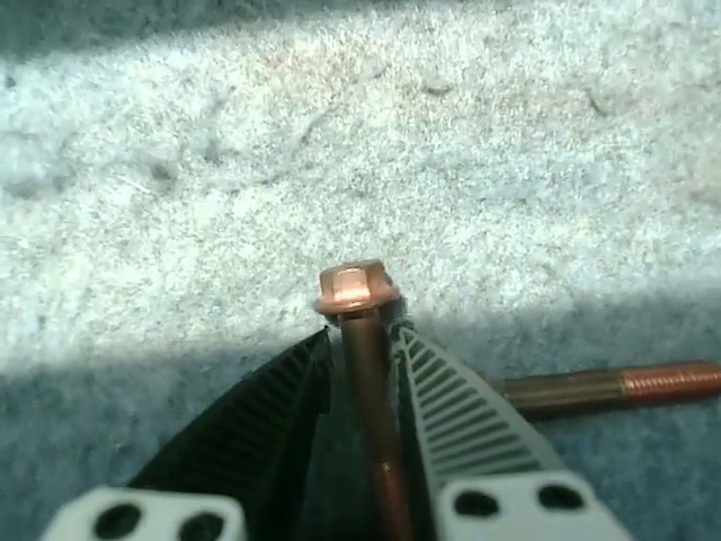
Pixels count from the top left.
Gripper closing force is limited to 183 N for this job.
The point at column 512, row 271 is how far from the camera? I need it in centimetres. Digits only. 13.0
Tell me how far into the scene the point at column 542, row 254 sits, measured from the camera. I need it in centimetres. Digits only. 13.0
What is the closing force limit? The closing force limit is 183 N.
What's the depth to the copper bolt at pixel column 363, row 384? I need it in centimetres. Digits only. 11.8
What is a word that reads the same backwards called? A palindrome
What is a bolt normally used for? A bolt is normally used to fasten parts together.
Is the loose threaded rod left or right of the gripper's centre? Right
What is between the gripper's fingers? A copper-coloured hex-head bolt
